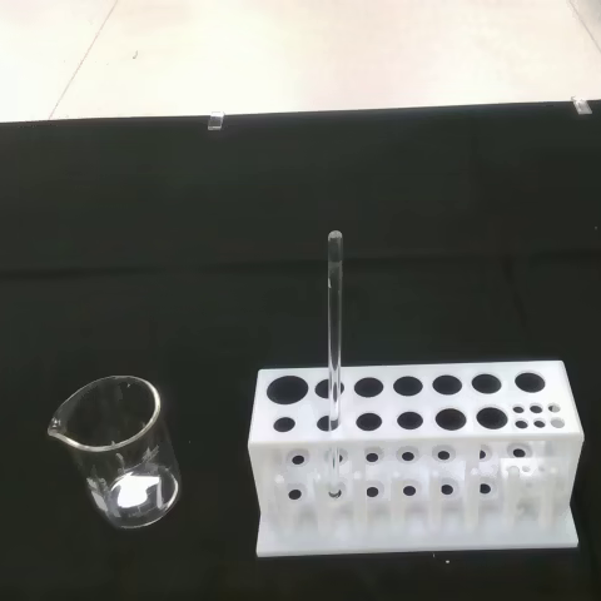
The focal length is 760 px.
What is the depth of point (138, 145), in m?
1.001
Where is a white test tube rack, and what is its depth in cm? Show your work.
Position in the image: (410, 470)
Endpoints: (251, 463), (580, 452)
Apparent span = sqrt((580 - 251)**2 + (463 - 452)**2) = 329 px
Real span ~ 22.7 cm
Depth = focal length * real span / apparent span = 760 * 22.7 / 329 = 52.4 cm
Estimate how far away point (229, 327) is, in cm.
73.4
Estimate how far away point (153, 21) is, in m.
3.150
